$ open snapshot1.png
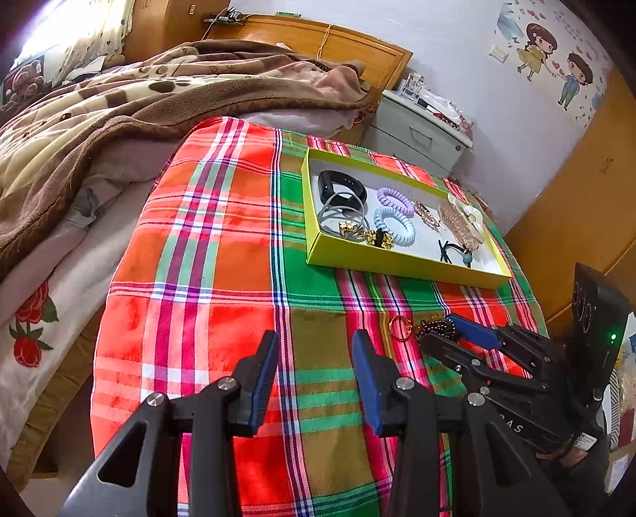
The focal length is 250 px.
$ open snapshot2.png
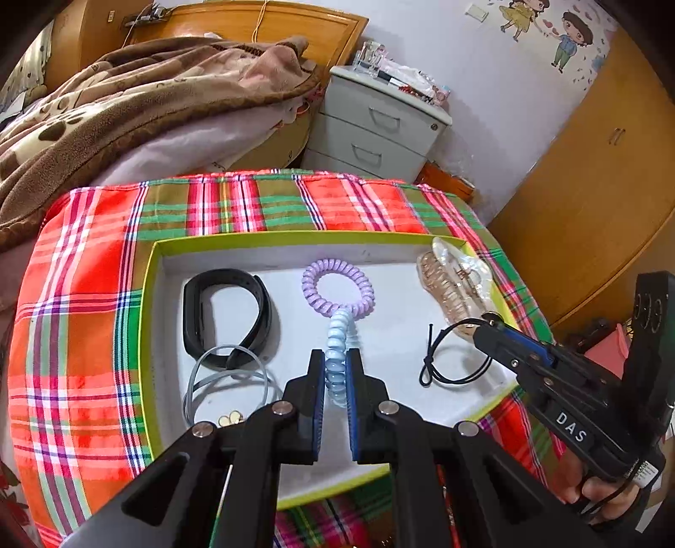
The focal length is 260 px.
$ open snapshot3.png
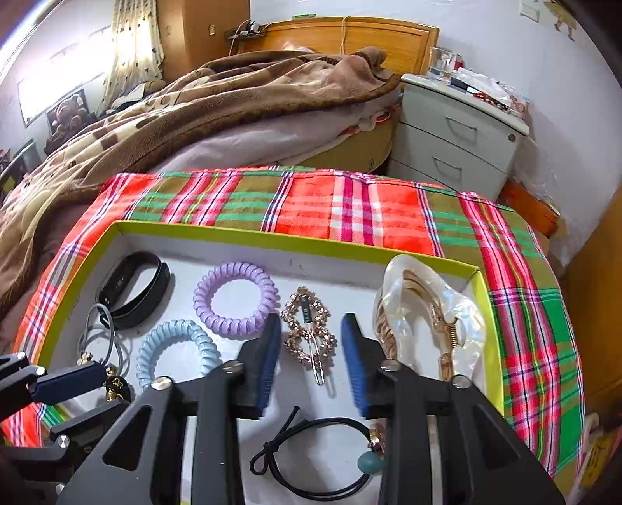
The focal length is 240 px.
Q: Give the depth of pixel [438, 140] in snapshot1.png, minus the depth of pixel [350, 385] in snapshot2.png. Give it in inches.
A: 26.2 in
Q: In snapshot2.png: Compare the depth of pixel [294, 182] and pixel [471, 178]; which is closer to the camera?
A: pixel [294, 182]
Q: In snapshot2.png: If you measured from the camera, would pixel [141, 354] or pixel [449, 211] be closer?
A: pixel [141, 354]
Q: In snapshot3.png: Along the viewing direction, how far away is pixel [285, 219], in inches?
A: approx. 7.3 in
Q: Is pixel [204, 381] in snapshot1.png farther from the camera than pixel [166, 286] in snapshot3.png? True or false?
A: false
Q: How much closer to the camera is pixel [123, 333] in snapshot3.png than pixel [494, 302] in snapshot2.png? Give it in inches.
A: 3.8 in
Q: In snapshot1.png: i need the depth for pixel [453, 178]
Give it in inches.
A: approx. 40.6 in
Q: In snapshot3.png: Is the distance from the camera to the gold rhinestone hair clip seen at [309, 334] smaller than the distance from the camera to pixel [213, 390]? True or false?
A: false
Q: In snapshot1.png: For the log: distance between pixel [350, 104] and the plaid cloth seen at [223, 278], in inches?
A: approx. 27.3 in
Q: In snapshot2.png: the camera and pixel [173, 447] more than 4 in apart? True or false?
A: false
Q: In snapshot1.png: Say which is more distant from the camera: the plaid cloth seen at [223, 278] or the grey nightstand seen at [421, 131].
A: the grey nightstand
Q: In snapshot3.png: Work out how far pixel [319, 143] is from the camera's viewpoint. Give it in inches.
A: approx. 19.9 in
